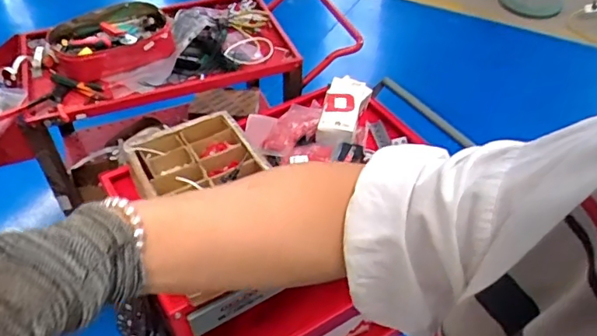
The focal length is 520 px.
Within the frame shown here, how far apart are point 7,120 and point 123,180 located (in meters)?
0.284

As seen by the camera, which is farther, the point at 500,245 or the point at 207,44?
the point at 207,44

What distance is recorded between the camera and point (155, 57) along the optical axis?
134.9cm

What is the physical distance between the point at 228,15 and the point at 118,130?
1.707ft

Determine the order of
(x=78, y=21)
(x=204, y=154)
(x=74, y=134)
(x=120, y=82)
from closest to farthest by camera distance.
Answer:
1. (x=204, y=154)
2. (x=120, y=82)
3. (x=78, y=21)
4. (x=74, y=134)

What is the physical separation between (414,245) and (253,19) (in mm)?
1306

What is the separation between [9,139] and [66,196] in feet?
0.761

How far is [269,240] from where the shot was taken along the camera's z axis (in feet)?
1.056

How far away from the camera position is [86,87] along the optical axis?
1.288m

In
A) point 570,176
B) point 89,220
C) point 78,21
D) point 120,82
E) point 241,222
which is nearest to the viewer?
point 570,176

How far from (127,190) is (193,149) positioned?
0.210 metres

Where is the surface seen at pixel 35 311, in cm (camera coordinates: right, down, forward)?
(-10.5, 5.7, 20.7)

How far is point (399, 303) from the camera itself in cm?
35.4

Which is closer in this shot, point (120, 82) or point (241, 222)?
point (241, 222)

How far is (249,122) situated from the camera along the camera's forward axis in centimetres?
127.6

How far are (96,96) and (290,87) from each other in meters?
0.510

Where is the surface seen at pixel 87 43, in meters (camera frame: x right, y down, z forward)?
(-0.542, -0.319, 1.335)

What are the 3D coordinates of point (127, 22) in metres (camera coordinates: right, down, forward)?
(-0.479, -0.407, 1.452)

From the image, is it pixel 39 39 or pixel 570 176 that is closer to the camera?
pixel 570 176

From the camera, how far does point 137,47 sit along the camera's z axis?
133.5cm

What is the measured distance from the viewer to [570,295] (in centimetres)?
23.0

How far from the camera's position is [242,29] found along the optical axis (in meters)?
1.496

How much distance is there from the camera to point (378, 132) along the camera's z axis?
1309 millimetres
